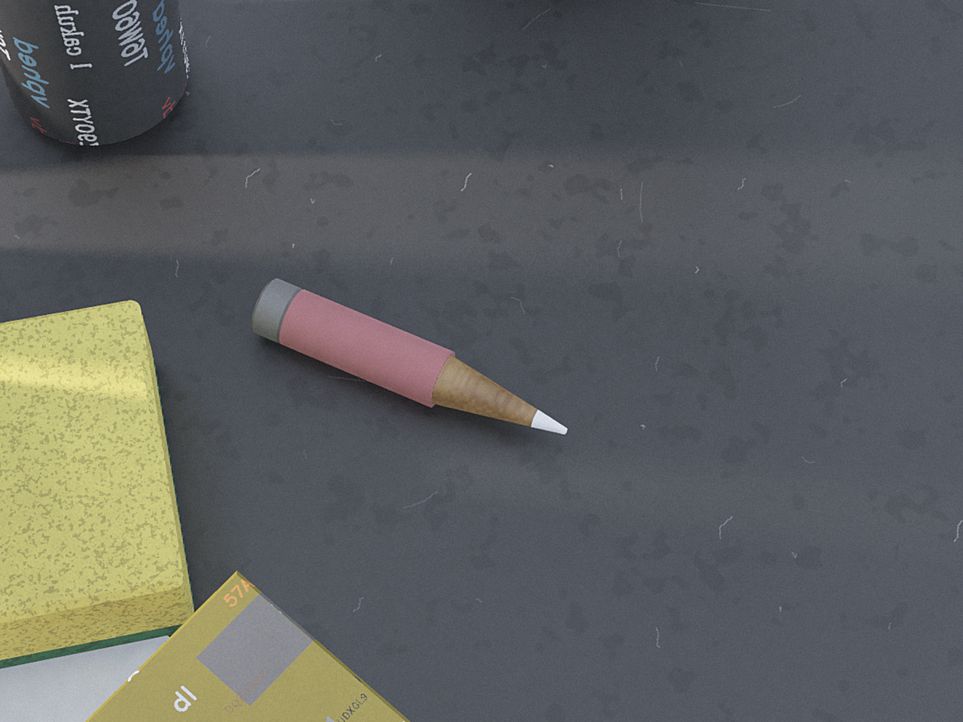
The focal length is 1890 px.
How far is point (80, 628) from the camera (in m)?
0.529
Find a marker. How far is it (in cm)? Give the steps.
Position in the image: (384, 355)
Edge pixels: (256, 301), (565, 431)
Size in pixels = sqrt((565 - 256)**2 + (431 - 301)**2) = 335 px
Actual size ~ 10.3 cm
Distance = focal length * actual size / size in pixels = 1890 * 10.3 / 335 = 58.1 cm
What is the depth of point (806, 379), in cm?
59.6
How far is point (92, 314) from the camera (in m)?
0.556
